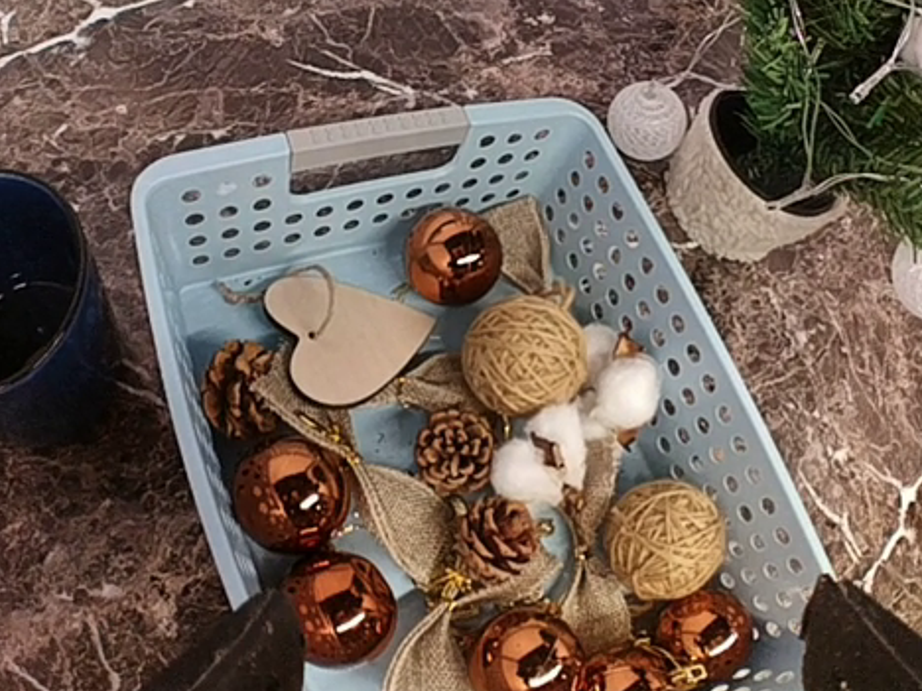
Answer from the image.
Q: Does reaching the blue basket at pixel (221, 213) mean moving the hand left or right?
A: The answer is left.
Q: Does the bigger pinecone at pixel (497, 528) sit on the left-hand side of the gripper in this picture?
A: Yes
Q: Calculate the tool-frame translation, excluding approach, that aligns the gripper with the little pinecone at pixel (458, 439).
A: In gripper coordinates, pointing the fingers straight at the little pinecone at pixel (458, 439) calls for a shift of 3.6 centimetres to the left and 8.4 centimetres down.
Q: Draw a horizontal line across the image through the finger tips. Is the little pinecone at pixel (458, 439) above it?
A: Yes.
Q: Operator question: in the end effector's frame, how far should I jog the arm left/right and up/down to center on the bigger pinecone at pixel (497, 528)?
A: The sideways and vertical offset from the gripper's axis to the bigger pinecone at pixel (497, 528) is 1.9 centimetres to the left and 10.7 centimetres down.
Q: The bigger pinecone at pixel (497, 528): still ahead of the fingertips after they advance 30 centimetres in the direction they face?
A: No
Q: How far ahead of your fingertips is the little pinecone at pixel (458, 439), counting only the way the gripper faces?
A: The little pinecone at pixel (458, 439) is 15.5 centimetres ahead.
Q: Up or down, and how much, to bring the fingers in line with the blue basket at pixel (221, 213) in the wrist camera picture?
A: The blue basket at pixel (221, 213) is 0.6 centimetres up.
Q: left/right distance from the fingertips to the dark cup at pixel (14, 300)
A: Looks like 23.8 centimetres to the left.
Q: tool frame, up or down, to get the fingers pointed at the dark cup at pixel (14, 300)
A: To aim directly at the dark cup at pixel (14, 300), the end effector must shift, in its own frame, down.
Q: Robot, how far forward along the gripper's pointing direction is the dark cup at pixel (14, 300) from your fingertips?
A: Close to 15.0 centimetres.
